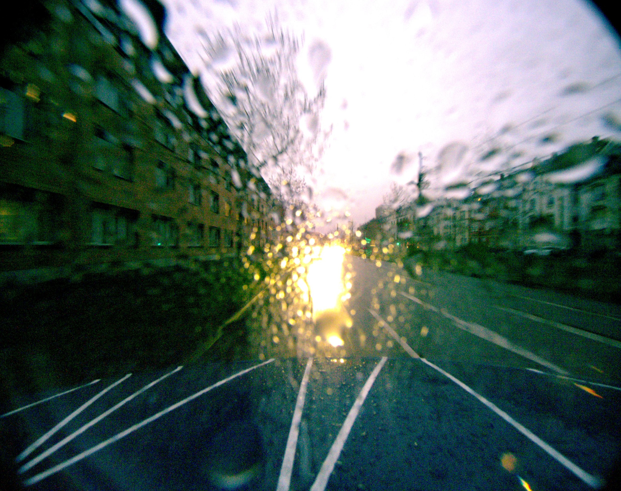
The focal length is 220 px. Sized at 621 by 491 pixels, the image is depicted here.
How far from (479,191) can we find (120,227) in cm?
6949

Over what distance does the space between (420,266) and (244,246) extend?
77.7 feet

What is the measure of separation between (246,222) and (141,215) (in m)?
21.1

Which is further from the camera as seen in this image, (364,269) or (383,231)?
(383,231)

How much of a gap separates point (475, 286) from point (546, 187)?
46.2m

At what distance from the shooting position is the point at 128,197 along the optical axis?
37.7ft

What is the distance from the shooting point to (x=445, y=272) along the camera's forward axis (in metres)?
12.1

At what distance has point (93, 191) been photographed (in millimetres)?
9658

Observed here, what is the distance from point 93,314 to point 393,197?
22792mm

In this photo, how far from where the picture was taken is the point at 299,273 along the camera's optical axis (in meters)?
13.6

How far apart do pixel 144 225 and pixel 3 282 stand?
20.4ft

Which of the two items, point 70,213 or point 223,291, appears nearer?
point 223,291

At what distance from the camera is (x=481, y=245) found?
51829mm

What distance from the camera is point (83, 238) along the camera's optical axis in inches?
362

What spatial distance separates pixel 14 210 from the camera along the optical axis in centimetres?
882

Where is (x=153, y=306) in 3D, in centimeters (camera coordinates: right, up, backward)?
(-391, -144, -538)

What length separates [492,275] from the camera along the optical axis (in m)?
10.2

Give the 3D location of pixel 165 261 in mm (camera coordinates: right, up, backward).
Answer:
(-9625, -903, -14325)

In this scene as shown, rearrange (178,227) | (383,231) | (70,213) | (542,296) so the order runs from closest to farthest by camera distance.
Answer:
1. (542,296)
2. (70,213)
3. (178,227)
4. (383,231)

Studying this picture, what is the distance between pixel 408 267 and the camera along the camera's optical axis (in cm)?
1628

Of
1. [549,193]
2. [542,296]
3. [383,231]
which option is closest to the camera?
[542,296]

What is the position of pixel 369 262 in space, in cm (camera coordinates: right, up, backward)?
(571, -143, -2165)

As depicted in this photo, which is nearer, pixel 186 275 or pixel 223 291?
pixel 223 291
